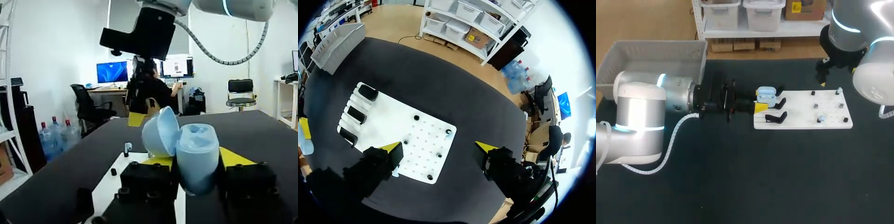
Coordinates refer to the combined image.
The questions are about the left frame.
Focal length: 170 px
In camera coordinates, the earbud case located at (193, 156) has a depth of 0.10 m.
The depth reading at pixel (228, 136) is 0.45 m.
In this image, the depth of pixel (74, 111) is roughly 2.61 m.
